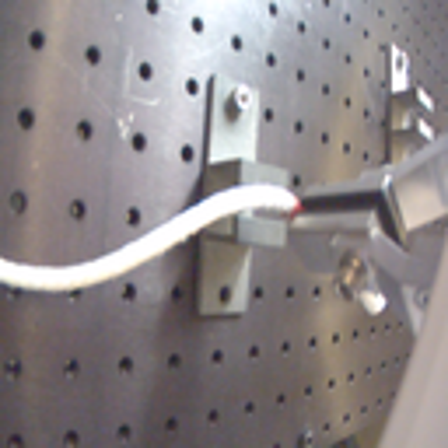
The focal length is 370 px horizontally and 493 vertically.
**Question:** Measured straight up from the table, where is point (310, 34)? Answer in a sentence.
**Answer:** It's 0.0 centimetres up.

